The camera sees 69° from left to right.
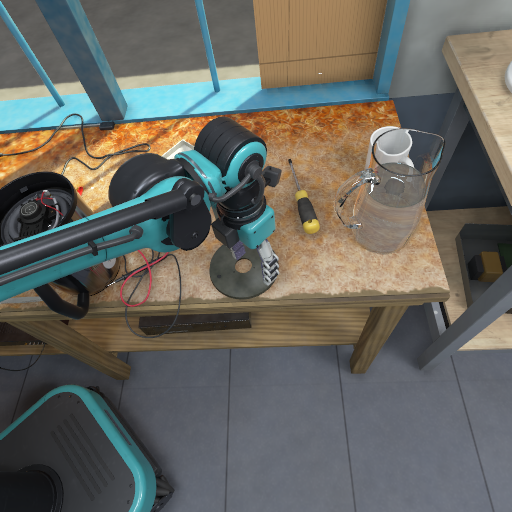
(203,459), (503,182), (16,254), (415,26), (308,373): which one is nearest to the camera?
(16,254)

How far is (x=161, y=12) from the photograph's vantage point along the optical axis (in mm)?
2770

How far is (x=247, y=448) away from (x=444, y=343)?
71.2 centimetres

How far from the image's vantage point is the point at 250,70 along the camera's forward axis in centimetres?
229.1

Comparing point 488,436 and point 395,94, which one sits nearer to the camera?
point 395,94

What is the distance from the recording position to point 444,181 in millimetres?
1287

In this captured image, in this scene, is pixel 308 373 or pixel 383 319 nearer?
pixel 383 319

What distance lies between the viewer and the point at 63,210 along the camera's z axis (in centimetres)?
60.3

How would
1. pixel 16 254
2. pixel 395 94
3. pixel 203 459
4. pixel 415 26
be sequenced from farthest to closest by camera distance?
pixel 203 459
pixel 395 94
pixel 415 26
pixel 16 254

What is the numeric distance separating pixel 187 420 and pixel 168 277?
0.782m

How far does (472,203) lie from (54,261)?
1.481 metres

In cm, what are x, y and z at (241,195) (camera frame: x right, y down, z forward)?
(-1.7, -7.3, 44.5)

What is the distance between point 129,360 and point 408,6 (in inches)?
54.61

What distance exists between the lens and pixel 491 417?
1207 mm

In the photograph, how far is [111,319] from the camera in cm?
130.4

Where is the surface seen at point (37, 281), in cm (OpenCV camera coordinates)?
(-18.2, 2.1, 30.8)

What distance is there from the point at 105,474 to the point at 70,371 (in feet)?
1.740

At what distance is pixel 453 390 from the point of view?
126.0 centimetres

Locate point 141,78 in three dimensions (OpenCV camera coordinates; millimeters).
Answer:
(-732, -1135, 2363)

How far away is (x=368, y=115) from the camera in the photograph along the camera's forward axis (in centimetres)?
90.6

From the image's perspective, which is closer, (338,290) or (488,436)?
(338,290)

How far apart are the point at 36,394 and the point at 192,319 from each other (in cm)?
73.2

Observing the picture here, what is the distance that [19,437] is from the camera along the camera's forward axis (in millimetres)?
1093
